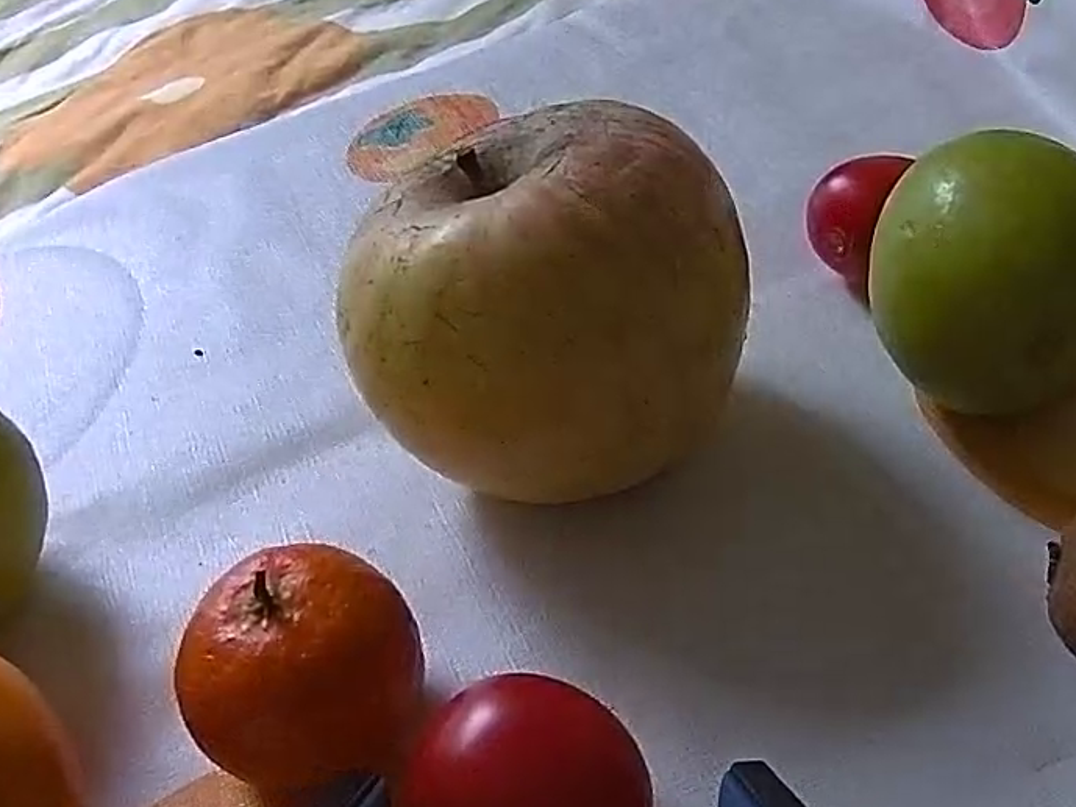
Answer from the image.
Question: A point further along the ray from the small mandarin @ [294, 665] past the small red tomato @ [527, 779] lies on which side of the small red tomato @ [527, 779], right or left?
Answer: right

Question: Which direction, left or right, would a camera pan that heads toward the small mandarin @ [294, 665]?
Answer: left

